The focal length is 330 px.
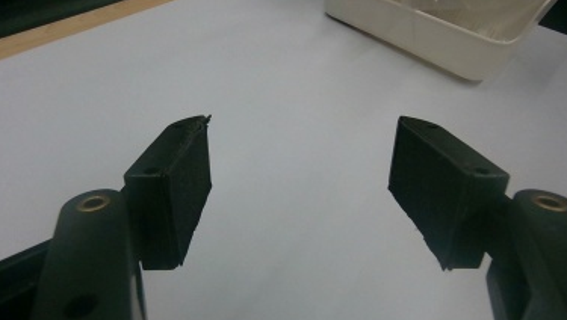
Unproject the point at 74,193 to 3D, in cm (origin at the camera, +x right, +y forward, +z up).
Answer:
(-14.0, 21.9, -2.3)

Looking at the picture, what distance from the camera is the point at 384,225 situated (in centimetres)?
22.9

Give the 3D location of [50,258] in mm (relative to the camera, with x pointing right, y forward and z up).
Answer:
(-41, 58, -18)

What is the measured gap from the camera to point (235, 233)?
8.43 inches

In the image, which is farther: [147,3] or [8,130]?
[147,3]

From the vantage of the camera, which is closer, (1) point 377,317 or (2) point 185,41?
(1) point 377,317

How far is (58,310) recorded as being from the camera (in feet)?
0.159

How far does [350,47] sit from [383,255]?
251 mm

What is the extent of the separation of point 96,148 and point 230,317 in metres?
0.162

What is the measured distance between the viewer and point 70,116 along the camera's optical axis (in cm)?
26.6

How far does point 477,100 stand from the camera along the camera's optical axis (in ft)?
1.091

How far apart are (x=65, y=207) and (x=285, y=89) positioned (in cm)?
26.0

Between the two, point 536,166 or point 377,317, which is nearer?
point 377,317

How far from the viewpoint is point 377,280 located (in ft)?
0.668

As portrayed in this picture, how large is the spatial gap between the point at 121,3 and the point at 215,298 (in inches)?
16.21

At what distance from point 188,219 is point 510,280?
0.245 feet

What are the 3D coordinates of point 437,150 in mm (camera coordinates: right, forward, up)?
(40, 85, 3)

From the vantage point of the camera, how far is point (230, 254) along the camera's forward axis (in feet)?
0.671

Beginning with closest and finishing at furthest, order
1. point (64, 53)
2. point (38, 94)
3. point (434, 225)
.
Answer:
point (434, 225)
point (38, 94)
point (64, 53)

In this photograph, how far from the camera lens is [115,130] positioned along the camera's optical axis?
261 millimetres

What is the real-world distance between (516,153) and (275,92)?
221 mm

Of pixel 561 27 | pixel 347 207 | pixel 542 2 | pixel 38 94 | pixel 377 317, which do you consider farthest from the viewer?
pixel 561 27

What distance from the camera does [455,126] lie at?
12.00 inches
